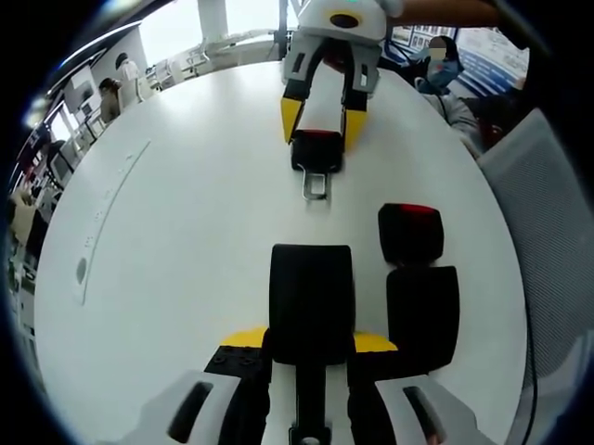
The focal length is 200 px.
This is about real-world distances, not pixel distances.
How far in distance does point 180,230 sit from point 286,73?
0.617 feet

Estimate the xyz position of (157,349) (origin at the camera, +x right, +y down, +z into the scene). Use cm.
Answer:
(-12.8, 9.9, 11.2)

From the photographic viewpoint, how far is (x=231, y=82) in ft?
1.141

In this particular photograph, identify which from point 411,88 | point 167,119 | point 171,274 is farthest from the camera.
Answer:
point 411,88

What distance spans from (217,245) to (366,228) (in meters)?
0.129

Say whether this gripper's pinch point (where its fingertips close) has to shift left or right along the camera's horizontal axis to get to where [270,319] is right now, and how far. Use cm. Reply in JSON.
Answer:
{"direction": "left", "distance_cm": 2.3}

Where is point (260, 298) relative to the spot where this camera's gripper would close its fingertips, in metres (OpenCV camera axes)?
(-0.036, -0.012, 0.023)

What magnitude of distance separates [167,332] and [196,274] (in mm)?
60

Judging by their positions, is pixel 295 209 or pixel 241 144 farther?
pixel 241 144

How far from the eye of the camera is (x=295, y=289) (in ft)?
0.345

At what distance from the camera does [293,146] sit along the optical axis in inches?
6.98

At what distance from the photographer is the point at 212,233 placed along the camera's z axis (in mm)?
162

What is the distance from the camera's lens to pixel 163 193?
7.28 inches

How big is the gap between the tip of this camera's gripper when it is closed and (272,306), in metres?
0.031

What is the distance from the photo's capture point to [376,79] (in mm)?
145

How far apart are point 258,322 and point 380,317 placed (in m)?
0.091

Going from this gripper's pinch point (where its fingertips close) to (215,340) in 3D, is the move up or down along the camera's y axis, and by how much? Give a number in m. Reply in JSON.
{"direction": "down", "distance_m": 0.021}

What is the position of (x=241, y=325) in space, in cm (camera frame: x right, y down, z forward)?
(-4.6, 6.6, 12.9)

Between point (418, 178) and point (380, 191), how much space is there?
61 millimetres

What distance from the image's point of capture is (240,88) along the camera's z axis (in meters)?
0.315

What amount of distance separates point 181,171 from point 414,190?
274 mm

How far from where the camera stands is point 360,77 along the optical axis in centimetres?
14.5

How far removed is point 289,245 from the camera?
0.115 metres

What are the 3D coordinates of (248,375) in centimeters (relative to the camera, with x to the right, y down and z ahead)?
(-2.2, 5.5, 6.0)

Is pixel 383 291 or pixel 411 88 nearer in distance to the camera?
pixel 383 291

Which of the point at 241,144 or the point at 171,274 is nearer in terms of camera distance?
the point at 171,274

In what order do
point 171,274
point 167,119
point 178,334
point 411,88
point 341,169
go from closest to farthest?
point 178,334 → point 171,274 → point 341,169 → point 167,119 → point 411,88
